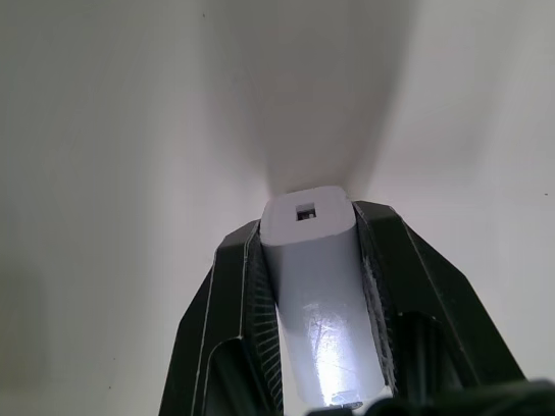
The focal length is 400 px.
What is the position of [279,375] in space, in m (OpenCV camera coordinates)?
(0.000, 0.034, 0.082)

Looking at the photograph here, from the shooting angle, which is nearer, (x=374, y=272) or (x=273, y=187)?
(x=374, y=272)

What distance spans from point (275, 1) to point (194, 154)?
4.2 centimetres

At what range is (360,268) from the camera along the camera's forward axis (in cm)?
8.6

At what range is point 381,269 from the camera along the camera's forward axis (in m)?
0.07

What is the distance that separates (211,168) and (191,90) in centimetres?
2.1

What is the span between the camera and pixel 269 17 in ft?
0.30

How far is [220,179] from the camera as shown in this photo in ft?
0.36

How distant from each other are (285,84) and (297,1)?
0.02 metres

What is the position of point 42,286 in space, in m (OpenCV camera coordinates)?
(-0.074, 0.025, 0.126)

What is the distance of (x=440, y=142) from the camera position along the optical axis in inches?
3.90

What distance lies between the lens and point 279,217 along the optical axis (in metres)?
0.09

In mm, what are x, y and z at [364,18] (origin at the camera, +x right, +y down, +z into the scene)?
(20, -43, 91)

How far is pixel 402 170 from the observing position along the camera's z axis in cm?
10.3

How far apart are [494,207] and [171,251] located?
0.291ft

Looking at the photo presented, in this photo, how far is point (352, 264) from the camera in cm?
8.5

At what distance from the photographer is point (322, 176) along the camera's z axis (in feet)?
0.35

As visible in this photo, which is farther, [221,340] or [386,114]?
[386,114]
